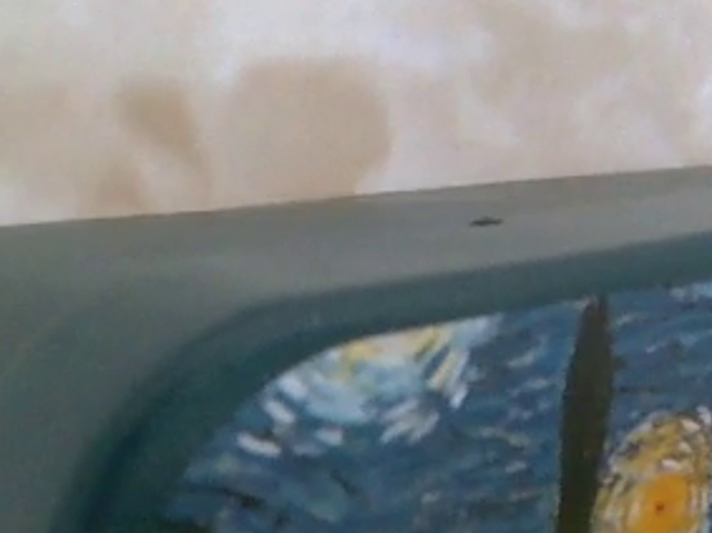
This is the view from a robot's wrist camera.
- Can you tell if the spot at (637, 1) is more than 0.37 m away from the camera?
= no
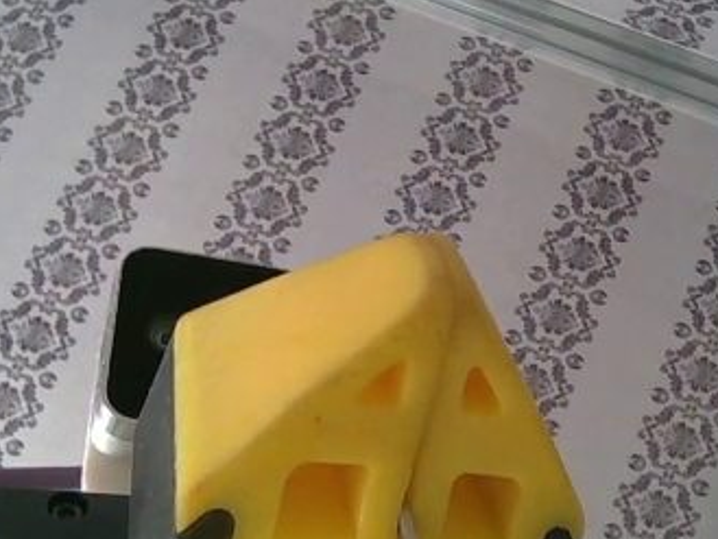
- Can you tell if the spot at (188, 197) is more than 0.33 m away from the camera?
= yes
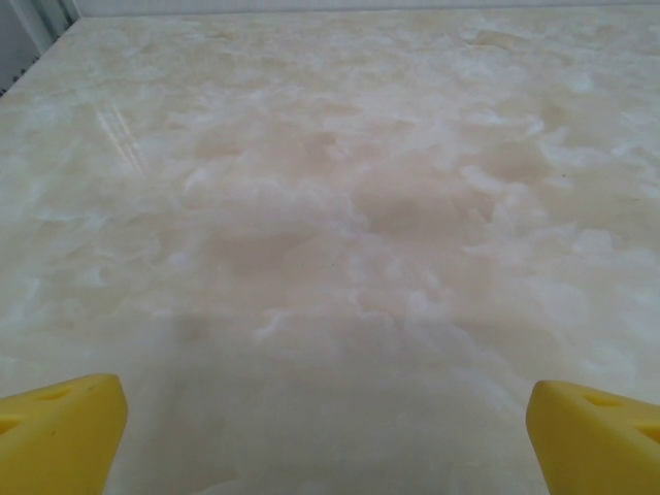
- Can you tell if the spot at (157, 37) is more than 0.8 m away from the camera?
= no
